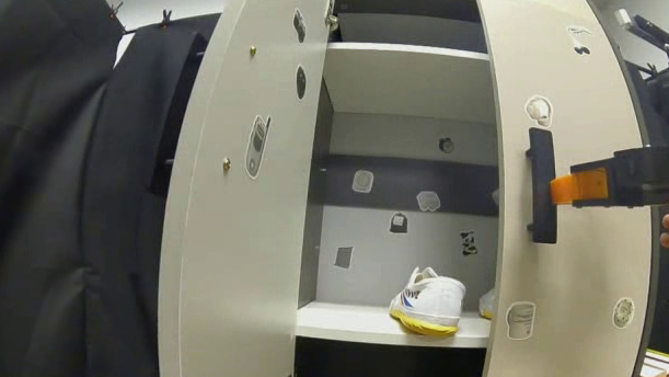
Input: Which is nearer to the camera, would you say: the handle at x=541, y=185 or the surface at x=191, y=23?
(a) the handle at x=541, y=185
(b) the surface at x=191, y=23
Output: a
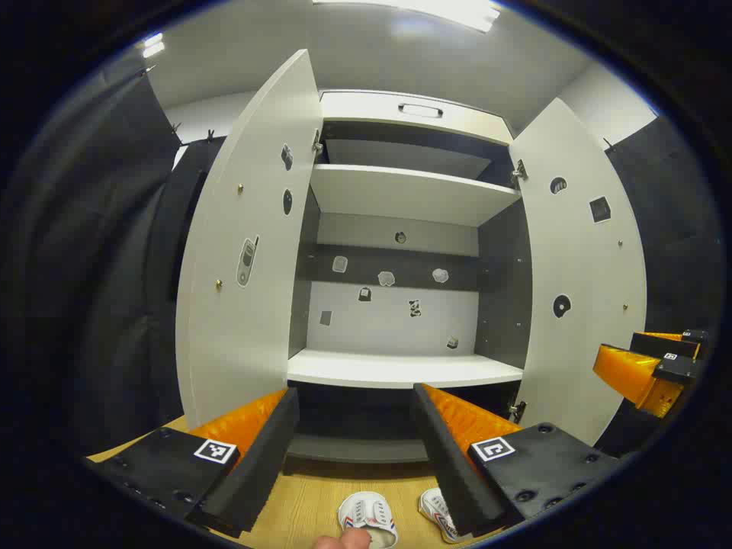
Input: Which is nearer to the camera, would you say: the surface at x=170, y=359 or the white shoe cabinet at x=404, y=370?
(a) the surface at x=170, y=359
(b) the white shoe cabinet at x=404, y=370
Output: b
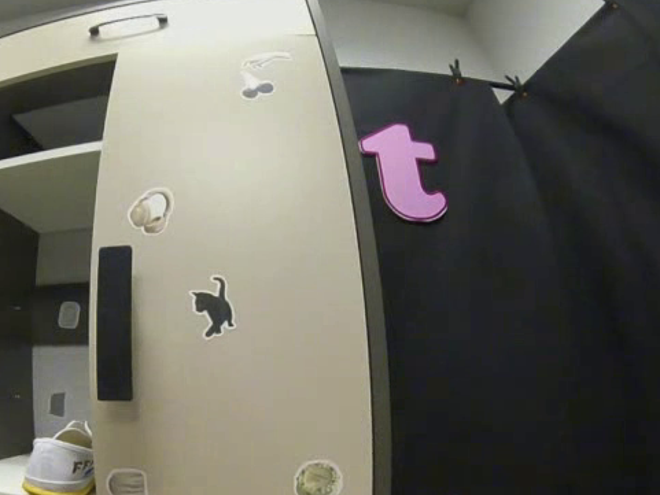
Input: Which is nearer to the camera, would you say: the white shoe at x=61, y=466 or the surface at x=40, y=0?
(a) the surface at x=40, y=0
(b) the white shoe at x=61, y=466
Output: b
